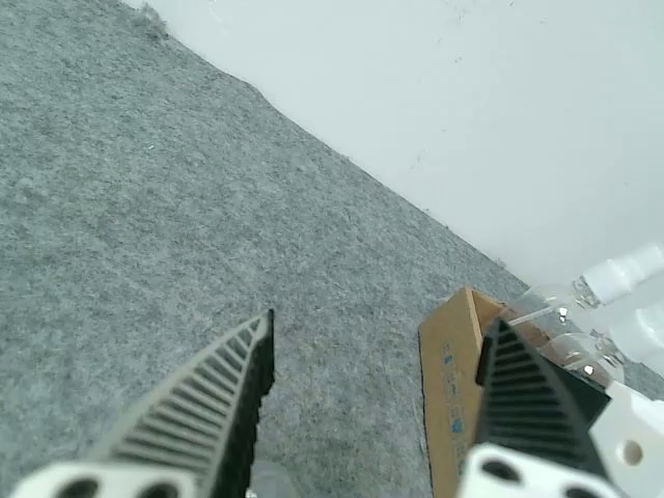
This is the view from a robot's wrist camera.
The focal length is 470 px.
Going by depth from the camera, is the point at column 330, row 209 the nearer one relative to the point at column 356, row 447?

no

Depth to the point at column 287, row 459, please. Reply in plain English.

As far as I can tell, the point at column 287, row 459 is 23.7 cm from the camera.

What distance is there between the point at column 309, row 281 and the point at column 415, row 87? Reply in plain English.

The distance of the point at column 309, row 281 from the point at column 415, row 87 is about 23.1 cm.

